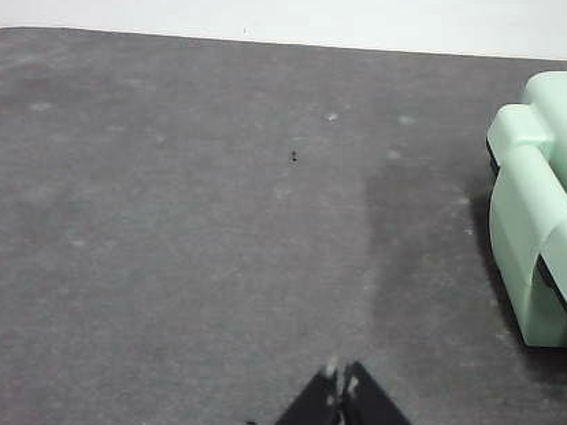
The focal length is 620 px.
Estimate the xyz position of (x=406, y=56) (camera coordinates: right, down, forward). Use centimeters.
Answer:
(13.2, -16.8, 66.8)

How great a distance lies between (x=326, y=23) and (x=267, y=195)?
13.24 inches

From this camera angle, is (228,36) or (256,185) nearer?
(256,185)

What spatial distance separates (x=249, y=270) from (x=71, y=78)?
1.084 feet

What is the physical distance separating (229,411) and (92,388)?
0.06 m

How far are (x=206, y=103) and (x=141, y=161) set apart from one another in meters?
0.12

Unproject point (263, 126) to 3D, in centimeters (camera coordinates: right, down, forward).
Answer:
(-1.6, -6.9, 50.5)

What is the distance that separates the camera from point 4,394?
26.8 cm

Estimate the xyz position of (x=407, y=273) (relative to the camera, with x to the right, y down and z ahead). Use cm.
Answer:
(6.9, 3.4, 34.0)

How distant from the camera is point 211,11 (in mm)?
680

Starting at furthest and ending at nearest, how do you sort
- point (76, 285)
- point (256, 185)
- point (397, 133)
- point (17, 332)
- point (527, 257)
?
point (397, 133)
point (256, 185)
point (76, 285)
point (17, 332)
point (527, 257)

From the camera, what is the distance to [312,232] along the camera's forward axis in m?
0.37

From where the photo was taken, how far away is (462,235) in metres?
0.38

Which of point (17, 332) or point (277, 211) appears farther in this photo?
point (277, 211)

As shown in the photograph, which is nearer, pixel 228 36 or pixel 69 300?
pixel 69 300

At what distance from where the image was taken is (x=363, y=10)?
67.3 cm

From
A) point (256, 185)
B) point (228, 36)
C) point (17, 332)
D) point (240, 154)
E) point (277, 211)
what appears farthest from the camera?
point (228, 36)

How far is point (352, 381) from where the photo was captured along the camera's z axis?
109mm

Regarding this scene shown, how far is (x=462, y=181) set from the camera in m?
0.43

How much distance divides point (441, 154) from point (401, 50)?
26.2cm

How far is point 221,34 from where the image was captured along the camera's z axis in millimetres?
691

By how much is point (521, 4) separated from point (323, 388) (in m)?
0.66

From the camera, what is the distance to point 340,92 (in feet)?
1.88
